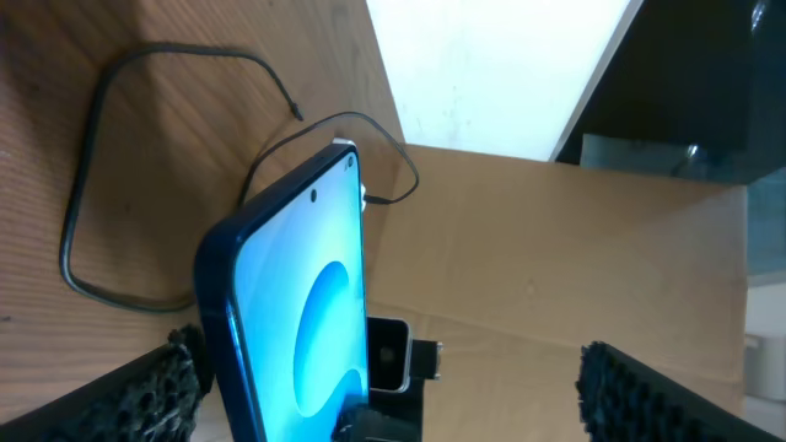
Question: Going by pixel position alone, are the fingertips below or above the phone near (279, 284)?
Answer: below

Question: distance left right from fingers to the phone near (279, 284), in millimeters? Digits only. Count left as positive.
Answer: 24

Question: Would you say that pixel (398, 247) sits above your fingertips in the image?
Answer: yes

